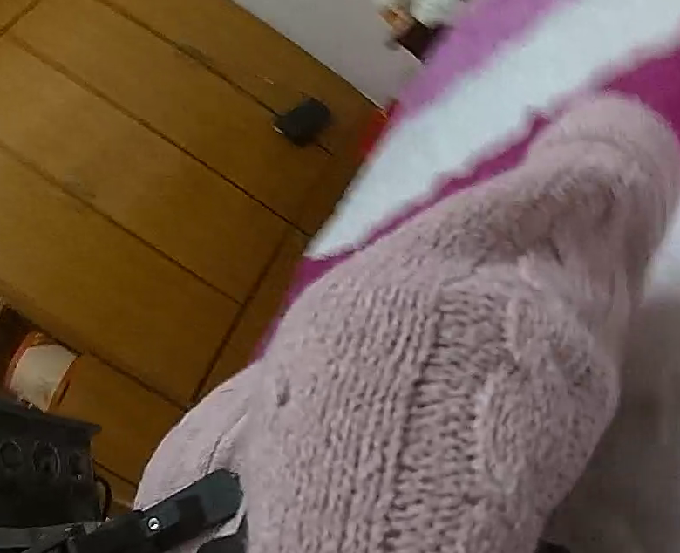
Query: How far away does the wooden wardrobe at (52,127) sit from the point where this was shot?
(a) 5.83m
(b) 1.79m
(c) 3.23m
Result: (b)
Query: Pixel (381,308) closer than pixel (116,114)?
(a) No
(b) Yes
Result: (b)
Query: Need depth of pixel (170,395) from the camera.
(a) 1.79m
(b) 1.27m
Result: (a)
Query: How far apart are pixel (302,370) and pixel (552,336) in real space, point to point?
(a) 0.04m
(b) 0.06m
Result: (a)
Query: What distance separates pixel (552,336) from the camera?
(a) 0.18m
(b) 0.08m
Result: (b)
